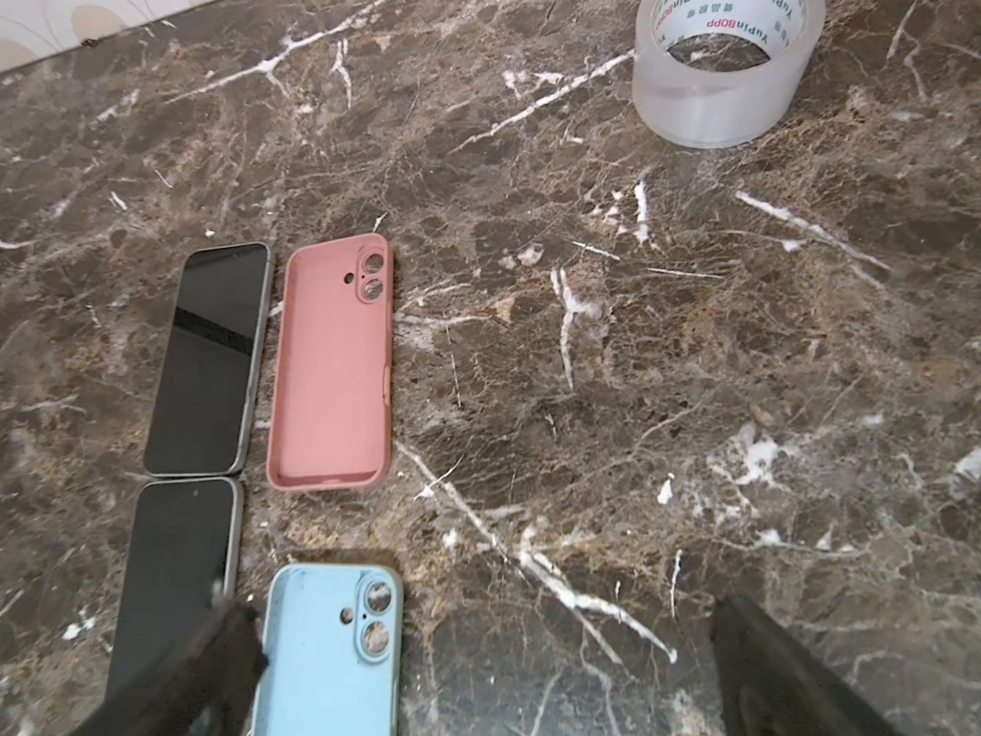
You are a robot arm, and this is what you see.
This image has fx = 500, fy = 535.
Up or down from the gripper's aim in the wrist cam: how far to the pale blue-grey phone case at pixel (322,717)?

17.9 cm down.

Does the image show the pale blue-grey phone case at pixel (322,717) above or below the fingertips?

Below.

